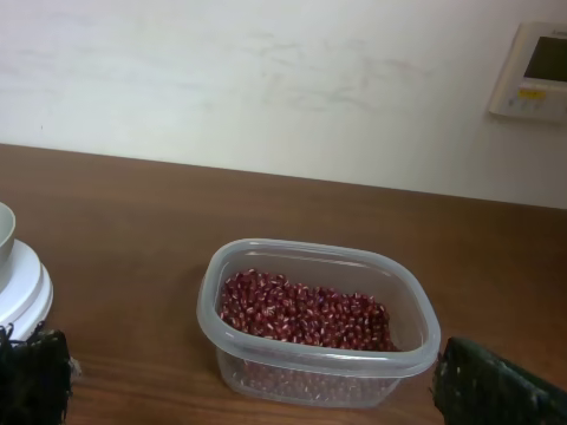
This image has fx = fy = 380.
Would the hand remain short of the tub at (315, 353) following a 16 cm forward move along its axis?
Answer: No.
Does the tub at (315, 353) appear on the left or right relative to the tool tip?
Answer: Right.
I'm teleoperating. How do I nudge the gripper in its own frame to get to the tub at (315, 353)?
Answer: Right 3.3 cm; down 9.6 cm; forward 9.7 cm.
